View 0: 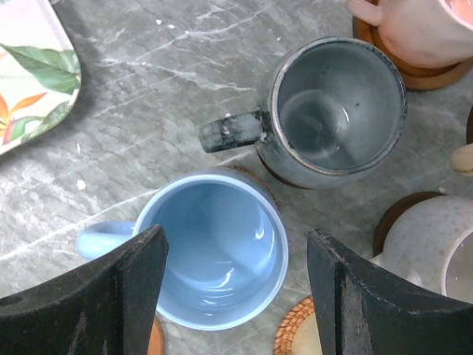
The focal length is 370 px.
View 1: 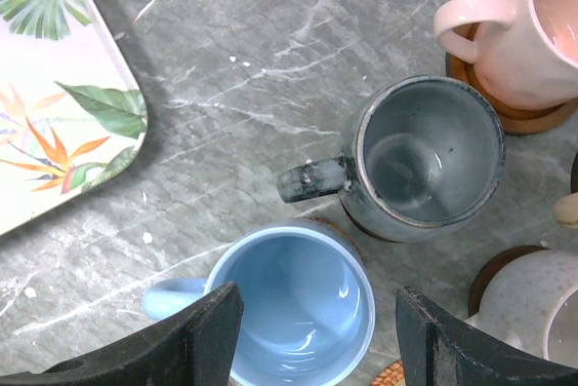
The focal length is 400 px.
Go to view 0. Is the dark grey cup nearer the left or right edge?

right

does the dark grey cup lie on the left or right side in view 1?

right

